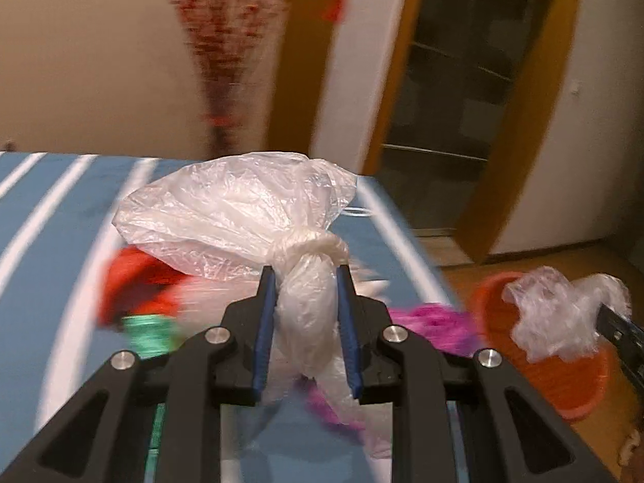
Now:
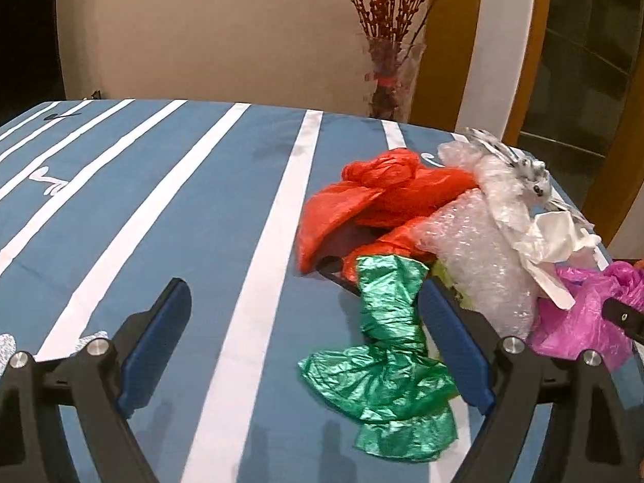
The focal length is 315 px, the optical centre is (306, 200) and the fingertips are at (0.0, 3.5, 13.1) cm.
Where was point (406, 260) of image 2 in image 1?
[167, 318]
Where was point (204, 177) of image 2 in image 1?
[45, 239]
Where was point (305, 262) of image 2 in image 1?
[100, 317]
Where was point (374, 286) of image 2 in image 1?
[140, 340]
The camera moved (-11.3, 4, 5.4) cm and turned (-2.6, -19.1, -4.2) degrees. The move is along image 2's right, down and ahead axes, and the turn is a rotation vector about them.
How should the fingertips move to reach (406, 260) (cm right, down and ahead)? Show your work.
In image 1: (167, 318)
Lens distortion: too large to triangulate
Depth by eye ≈ 20.7 cm
Right of the camera ≈ 6.9 cm
Down from the camera ≈ 4.2 cm
Offset = (right, down, depth) - fingertips = (6.9, 4.2, 20.7) - (0.0, 3.5, 13.1) = (6.9, 0.7, 7.6) cm
If I closed now, would that point be between the fingertips? no
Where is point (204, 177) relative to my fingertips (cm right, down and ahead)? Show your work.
In image 1: (45, 239)
Lens distortion: too large to triangulate
Depth by eye ≈ 34.4 cm
Right of the camera ≈ -11.6 cm
Down from the camera ≈ -2.5 cm
Offset = (right, down, depth) - fingertips = (-11.6, -2.5, 34.4) - (0.0, 3.5, 13.1) = (-11.6, -6.0, 21.3) cm
If I closed now, would that point be between the fingertips? no
